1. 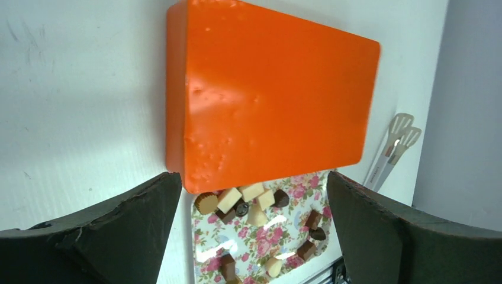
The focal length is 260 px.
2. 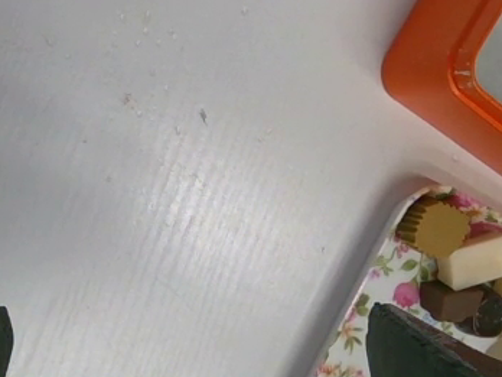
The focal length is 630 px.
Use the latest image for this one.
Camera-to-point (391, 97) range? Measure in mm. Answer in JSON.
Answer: {"value_mm": 313}
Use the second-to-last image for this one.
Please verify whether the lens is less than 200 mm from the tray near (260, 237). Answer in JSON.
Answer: {"value": false}
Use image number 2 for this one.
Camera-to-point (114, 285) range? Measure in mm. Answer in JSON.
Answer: {"value_mm": 279}
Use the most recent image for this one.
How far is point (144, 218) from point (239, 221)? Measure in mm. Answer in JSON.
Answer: {"value_mm": 45}
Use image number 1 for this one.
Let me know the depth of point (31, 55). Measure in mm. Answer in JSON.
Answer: {"value_mm": 225}
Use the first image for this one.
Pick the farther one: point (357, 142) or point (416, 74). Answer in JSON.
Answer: {"value": "point (416, 74)"}
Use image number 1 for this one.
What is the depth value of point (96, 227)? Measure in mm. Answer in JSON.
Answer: {"value_mm": 73}
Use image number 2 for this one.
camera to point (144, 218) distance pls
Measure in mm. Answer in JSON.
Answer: {"value_mm": 279}
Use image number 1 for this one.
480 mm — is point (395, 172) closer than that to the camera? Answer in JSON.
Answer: {"value": false}
